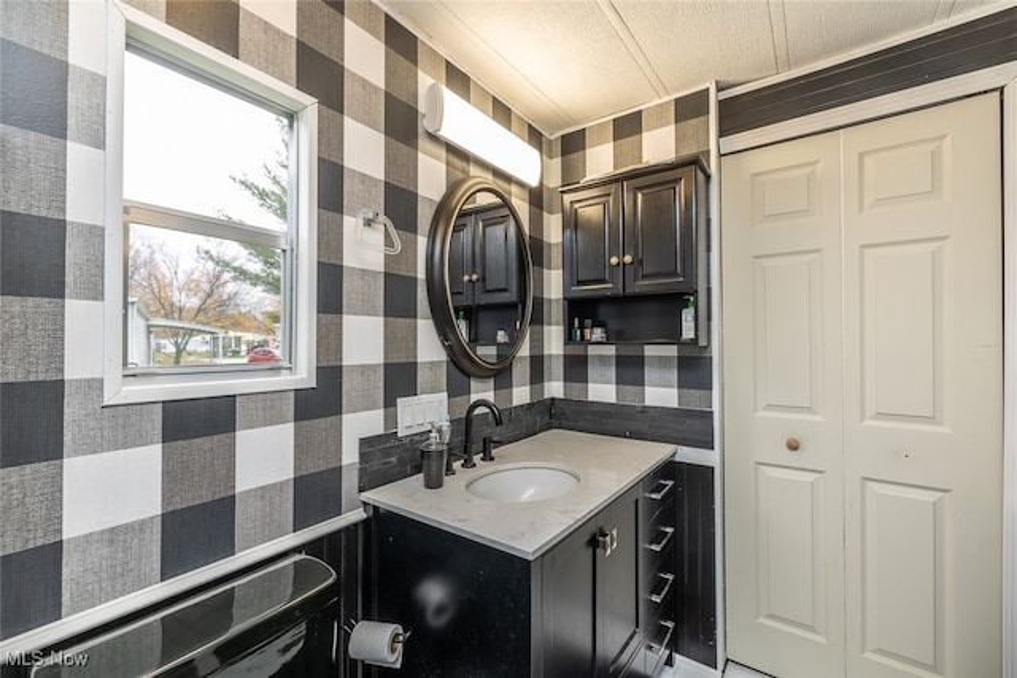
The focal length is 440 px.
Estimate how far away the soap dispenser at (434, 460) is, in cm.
141.8
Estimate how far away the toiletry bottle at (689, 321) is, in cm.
183.6
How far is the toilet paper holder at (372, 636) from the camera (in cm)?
126.1
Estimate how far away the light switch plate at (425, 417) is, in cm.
155.0
